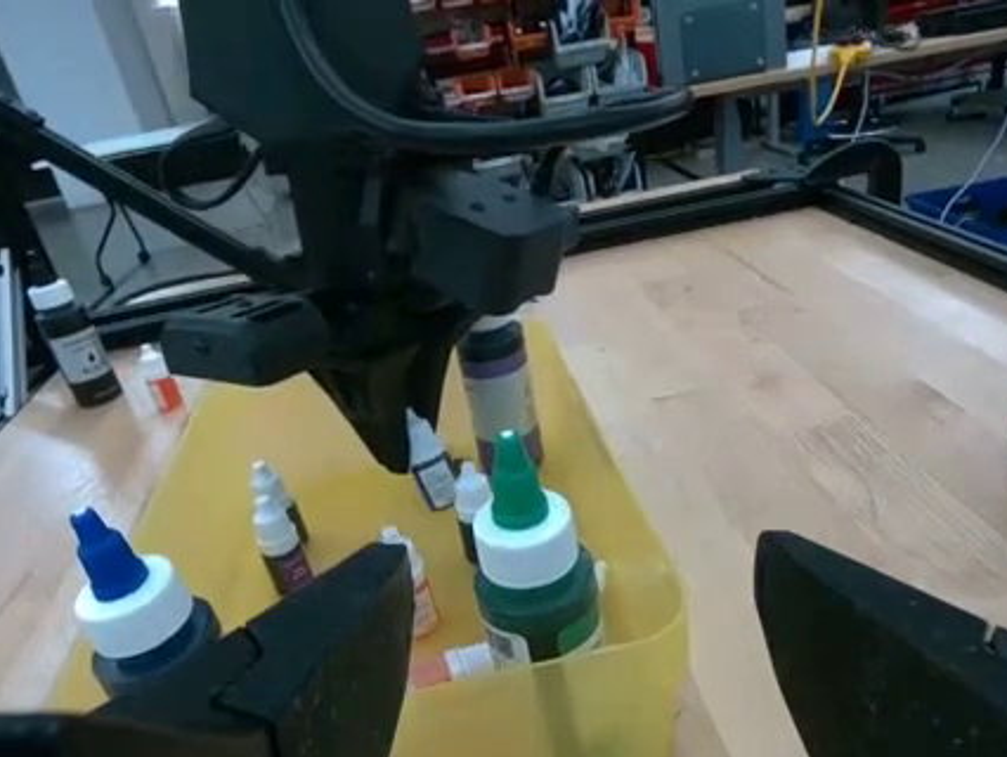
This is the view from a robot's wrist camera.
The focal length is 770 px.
> With the origin at the green bottle at [535, 580] and x increasing to the right in the image, is the blue-capped bottle at [150, 625]'s x coordinate positive or negative?
Negative
> Would the small dark bottle at [67, 327] have a smaller row number than the green bottle at [535, 580] in an image array where row 0 is the top?
Yes
> Would tapping the small dark bottle at [67, 327] from the right move it closer to the middle of the image?
No
> If a point cloud filter discards everything beyond a cutoff distance, which of the small dark bottle at [67, 327] or the blue-capped bottle at [150, 625] could survive while the other is cut?
The blue-capped bottle
> If you cropped rows off the top of the photo one at a time, which of the small dark bottle at [67, 327] or the green bottle at [535, 580] would disappear first?
The small dark bottle
> Wedging a spacer between the green bottle at [535, 580] and the blue-capped bottle at [150, 625], should it be placed just right or left of the blue-capped bottle at [150, 625] in the image?
Right
